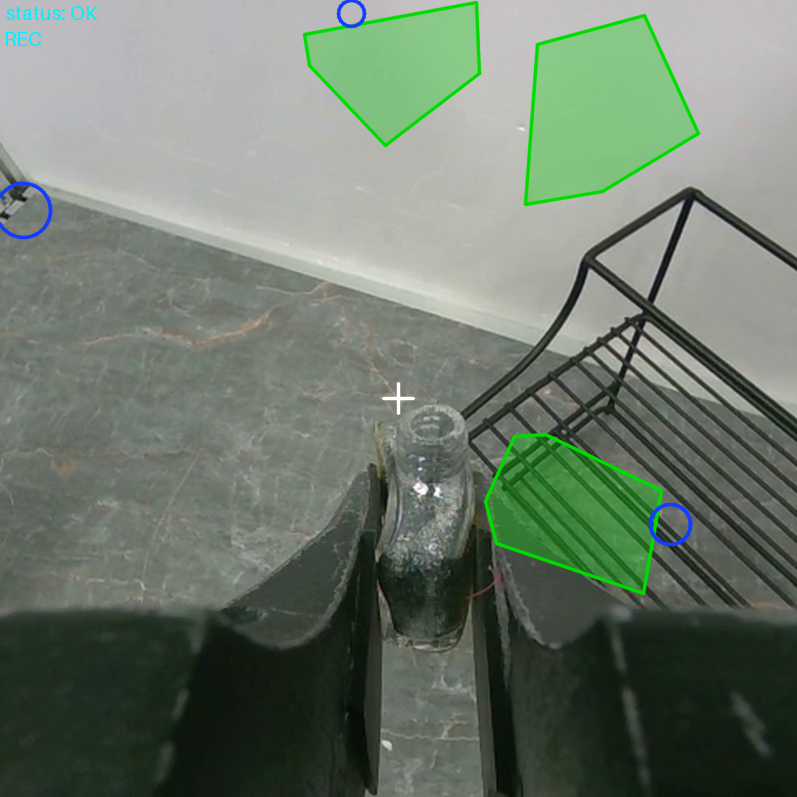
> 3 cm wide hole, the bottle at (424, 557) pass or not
yes
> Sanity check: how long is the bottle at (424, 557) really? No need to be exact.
5 cm
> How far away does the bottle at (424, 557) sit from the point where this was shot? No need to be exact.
12 cm
